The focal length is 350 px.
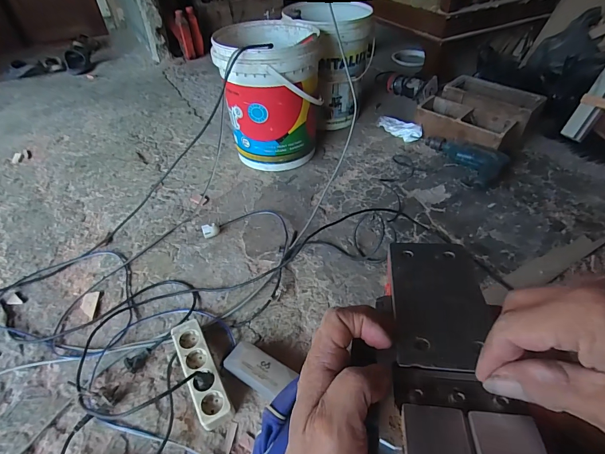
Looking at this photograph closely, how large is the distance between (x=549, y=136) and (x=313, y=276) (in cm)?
99.3

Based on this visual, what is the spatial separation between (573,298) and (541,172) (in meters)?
1.09

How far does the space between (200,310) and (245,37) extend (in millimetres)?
850

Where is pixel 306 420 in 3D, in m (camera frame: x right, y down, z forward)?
(0.002, 0.116, 0.209)

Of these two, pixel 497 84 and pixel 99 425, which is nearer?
pixel 99 425

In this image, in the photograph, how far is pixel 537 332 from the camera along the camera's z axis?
0.18 meters

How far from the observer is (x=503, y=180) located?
1.04m

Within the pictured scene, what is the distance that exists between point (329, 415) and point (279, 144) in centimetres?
93.8

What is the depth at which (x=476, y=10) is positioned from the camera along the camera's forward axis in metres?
1.34

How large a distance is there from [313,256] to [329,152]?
0.50m

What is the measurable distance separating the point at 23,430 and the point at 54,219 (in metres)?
0.61

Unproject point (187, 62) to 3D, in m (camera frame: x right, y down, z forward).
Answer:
(-0.628, -0.894, 1.906)

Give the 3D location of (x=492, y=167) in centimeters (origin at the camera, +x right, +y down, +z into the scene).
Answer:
(55.6, -17.4, 101.8)

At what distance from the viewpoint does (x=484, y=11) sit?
1360 millimetres

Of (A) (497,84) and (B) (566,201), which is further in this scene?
(A) (497,84)

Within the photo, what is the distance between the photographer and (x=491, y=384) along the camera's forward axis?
0.21m

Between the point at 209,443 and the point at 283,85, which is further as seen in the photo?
the point at 283,85

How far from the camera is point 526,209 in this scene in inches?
37.36

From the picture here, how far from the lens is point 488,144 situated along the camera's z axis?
107.6cm

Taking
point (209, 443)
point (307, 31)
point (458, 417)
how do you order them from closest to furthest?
point (458, 417)
point (209, 443)
point (307, 31)

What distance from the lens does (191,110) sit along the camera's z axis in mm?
1485

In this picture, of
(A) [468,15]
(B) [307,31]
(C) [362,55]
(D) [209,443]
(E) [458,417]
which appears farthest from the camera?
(A) [468,15]

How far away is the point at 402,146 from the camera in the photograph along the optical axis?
1216 millimetres
